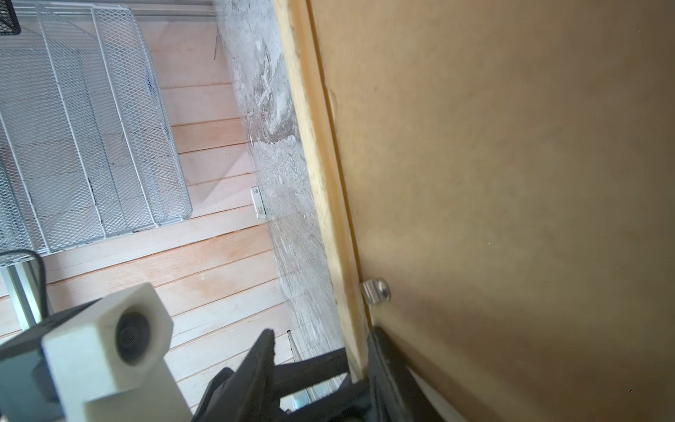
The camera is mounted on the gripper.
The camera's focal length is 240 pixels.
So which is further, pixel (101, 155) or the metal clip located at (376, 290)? The more distant is pixel (101, 155).
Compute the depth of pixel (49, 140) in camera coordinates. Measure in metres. 0.434 m or so.
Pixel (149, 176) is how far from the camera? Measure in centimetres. Roughly 47.9 cm from the viewpoint.
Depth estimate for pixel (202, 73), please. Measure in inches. About 20.4 in.
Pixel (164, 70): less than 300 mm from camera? no
